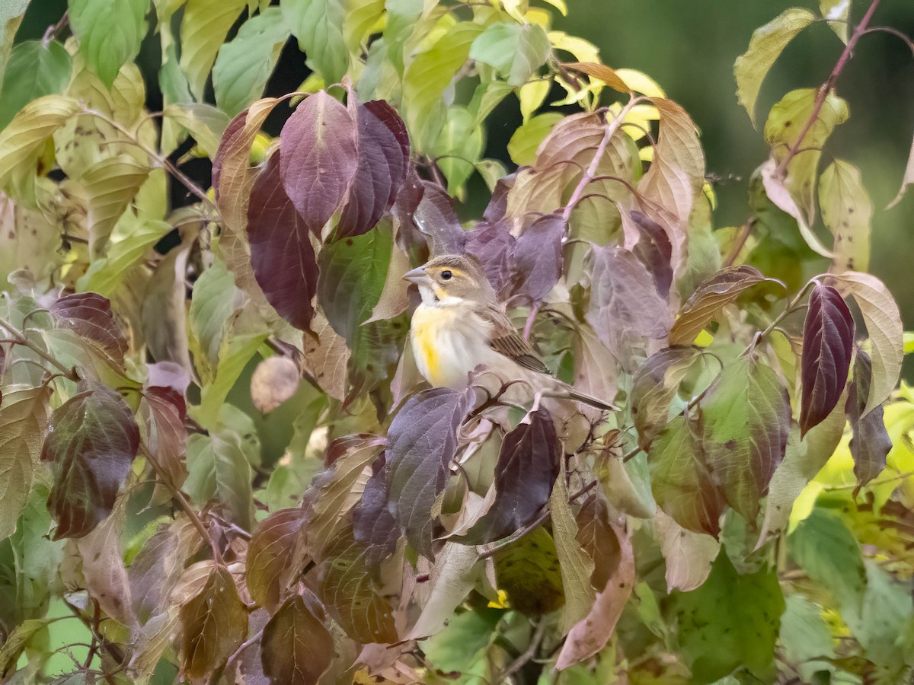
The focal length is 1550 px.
Question: the dickcissel, width
Use inches. Leave out the unit.
Answer: 2.5

Question: I want to know how far the dickcissel is from the camera. Use inches. Leave out the unit.
Answer: 37.2

Question: Say which is physically larger, the reddish-brown leaf at (280, 248) or the dickcissel.
Answer: dickcissel

Question: Tell me the width of the reddish-brown leaf at (280, 248) in the real world. Use inches. Leave out the unit.
Answer: 1.7

Question: What is the depth value of the green leaf at (745, 431), in inches? Leave out the unit.
Answer: 30.0

Question: How far back from the lens is the reddish-brown leaf at (280, 248), in inches? Leave out the unit.
Answer: 30.1

